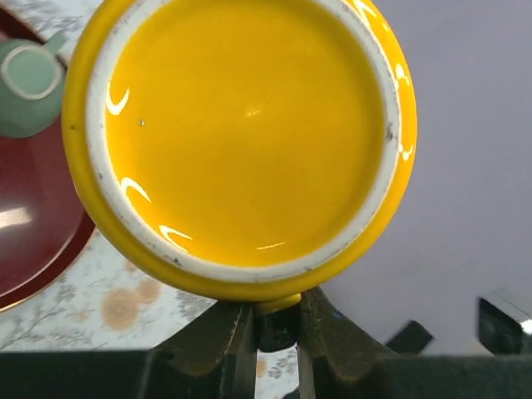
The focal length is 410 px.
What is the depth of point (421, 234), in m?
0.665
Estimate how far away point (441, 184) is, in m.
0.629
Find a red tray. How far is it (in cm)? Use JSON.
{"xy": [21, 223], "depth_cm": 38.8}
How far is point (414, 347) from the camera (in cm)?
30.6
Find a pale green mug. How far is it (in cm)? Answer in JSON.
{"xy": [23, 74], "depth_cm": 34.8}
